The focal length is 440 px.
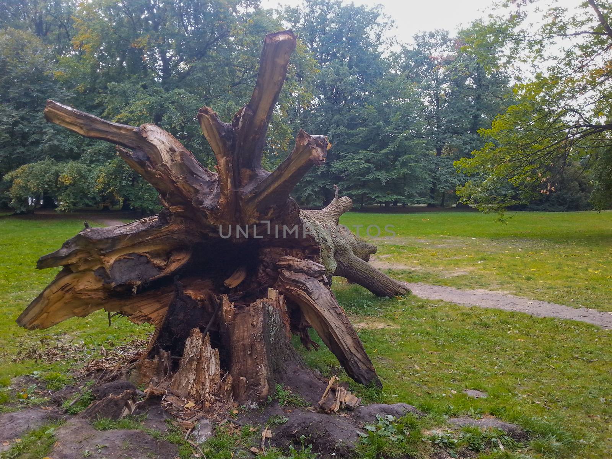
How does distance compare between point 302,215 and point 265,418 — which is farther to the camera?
point 302,215

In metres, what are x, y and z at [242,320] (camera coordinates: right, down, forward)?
(-0.57, 0.81, 3.96)

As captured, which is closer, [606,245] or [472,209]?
[606,245]

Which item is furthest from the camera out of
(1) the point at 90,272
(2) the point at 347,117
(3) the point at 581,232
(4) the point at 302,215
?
(2) the point at 347,117

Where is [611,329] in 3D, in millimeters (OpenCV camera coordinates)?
(3920, 1290, 5707)

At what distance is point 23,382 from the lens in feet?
13.1

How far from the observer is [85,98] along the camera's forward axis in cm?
1948

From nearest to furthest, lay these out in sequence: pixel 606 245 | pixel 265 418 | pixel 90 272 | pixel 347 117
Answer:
pixel 265 418 → pixel 90 272 → pixel 606 245 → pixel 347 117

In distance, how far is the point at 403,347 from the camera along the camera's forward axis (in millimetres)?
5234

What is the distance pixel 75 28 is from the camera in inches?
755

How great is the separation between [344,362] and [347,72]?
28.8 meters

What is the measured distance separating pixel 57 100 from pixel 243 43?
7986 mm

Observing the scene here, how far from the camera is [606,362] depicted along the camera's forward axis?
4.63 m

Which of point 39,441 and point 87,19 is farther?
point 87,19

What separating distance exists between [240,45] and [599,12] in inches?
486

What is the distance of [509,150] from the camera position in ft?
45.7

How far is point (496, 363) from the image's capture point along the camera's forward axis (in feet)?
15.5

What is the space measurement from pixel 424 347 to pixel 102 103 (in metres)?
17.6

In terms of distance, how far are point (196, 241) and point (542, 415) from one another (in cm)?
342

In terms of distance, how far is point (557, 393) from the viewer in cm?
392

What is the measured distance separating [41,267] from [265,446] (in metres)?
2.43

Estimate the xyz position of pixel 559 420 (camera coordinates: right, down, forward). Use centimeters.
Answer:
(192, 145, 337)

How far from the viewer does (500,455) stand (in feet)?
9.45
